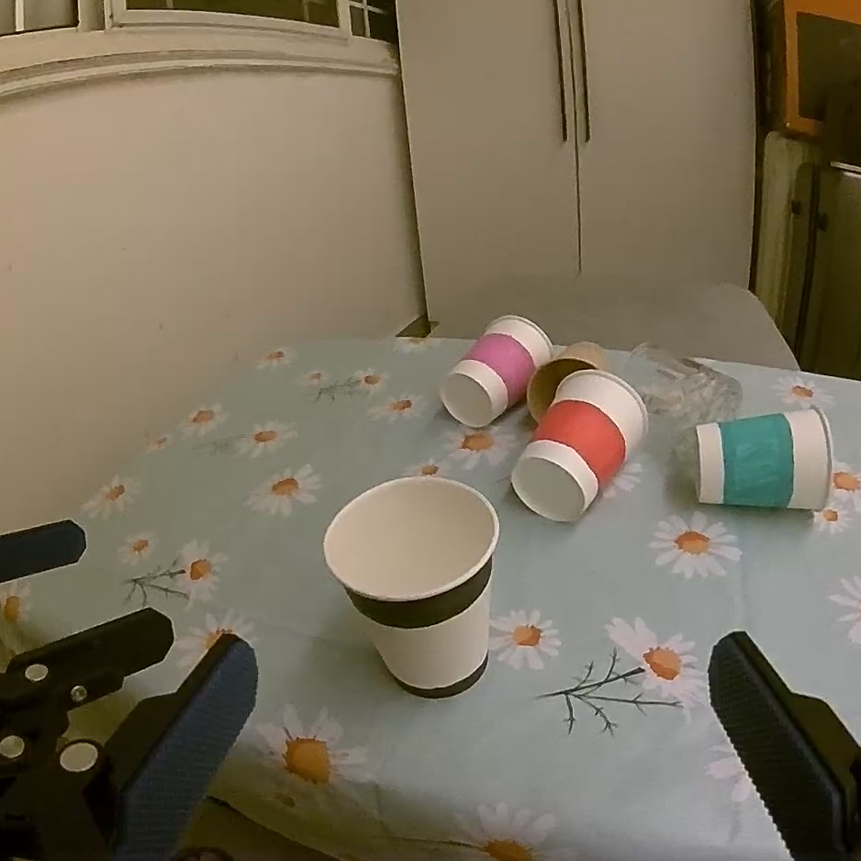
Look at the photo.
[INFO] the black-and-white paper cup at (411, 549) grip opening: 64 millimeters
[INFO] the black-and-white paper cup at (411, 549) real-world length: 100 millimeters
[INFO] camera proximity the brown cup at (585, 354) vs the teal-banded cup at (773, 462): The teal-banded cup
